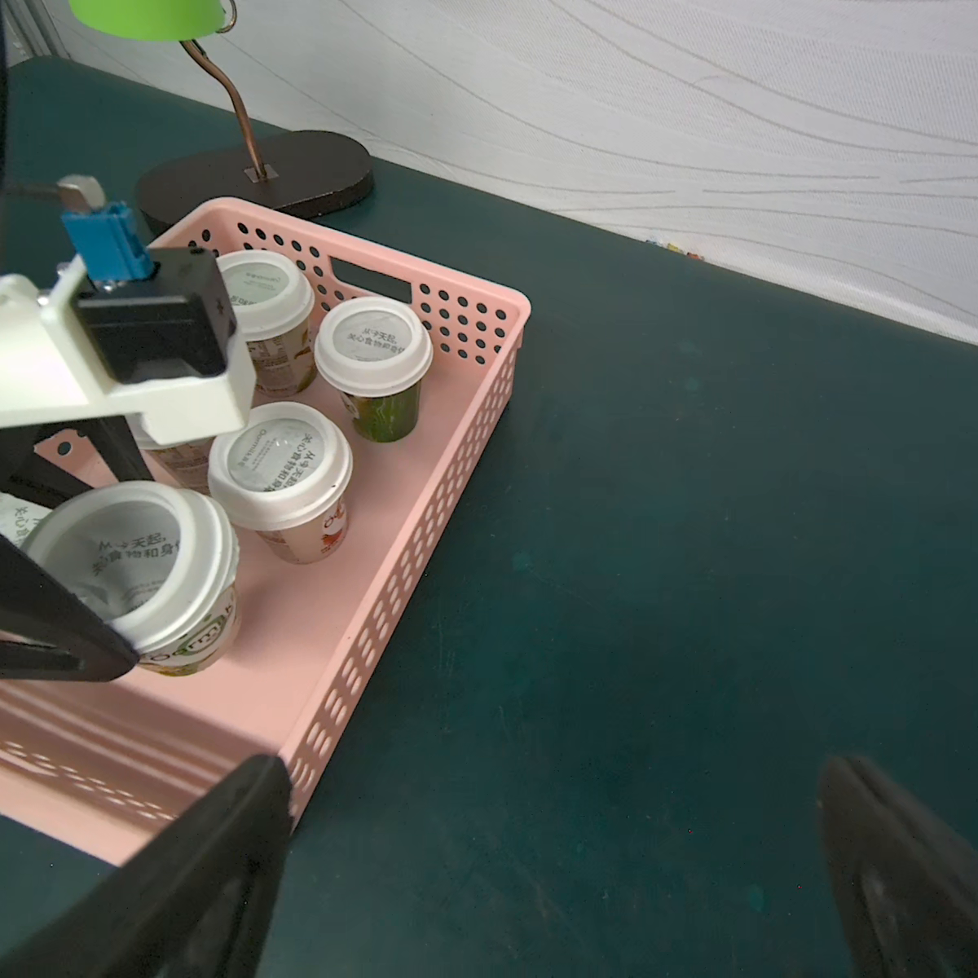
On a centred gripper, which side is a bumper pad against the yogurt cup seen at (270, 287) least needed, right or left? right
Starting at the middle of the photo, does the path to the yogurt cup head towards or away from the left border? towards
